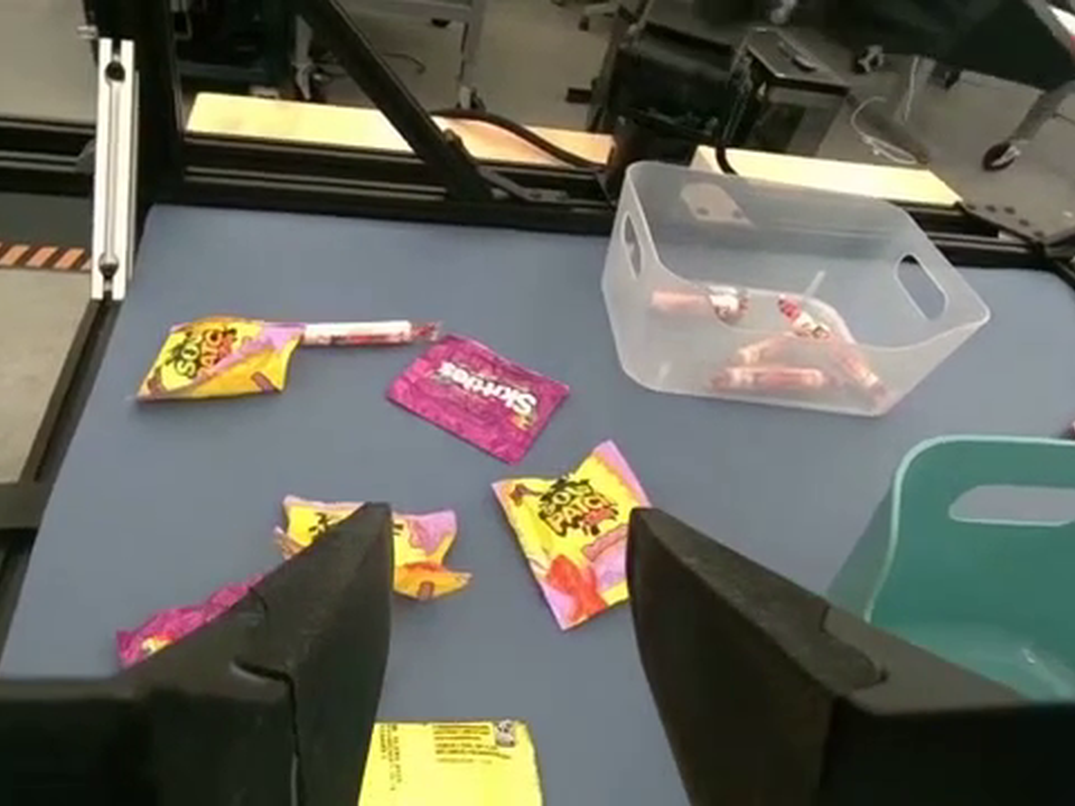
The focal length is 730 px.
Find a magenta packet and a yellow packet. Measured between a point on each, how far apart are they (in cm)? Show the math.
Magenta packet: at (475, 392), depth ≈ 40.2 cm
Yellow packet: at (222, 359), depth ≈ 37.8 cm
Gap across the image ≈ 13.4 cm
Depth gap = 40.2 − 37.8 = 2.4 cm
Total distance = √(gap across the image² + depth gap²) = √(13.4² + 2.4²) = 13.6 cm
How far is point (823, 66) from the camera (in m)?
2.054
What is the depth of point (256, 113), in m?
0.603
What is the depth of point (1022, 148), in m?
3.101
